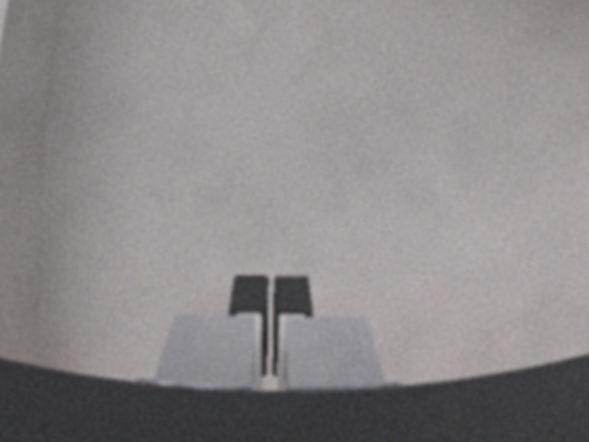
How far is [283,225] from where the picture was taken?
13.8cm

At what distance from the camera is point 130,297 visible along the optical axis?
0.479ft

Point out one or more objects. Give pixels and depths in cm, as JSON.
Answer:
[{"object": "tray", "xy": [337, 94], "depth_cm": 12.3}]

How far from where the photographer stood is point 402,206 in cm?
13.9

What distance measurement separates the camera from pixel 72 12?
0.107 m

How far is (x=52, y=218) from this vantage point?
0.132 m

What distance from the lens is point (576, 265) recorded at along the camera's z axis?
0.514 ft

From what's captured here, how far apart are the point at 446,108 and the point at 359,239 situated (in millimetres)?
51

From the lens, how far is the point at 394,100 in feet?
0.410

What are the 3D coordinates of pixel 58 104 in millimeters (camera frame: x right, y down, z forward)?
(-74, -35, 117)

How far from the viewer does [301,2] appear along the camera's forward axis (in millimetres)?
112

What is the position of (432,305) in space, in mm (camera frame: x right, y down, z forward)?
(52, 33, 156)
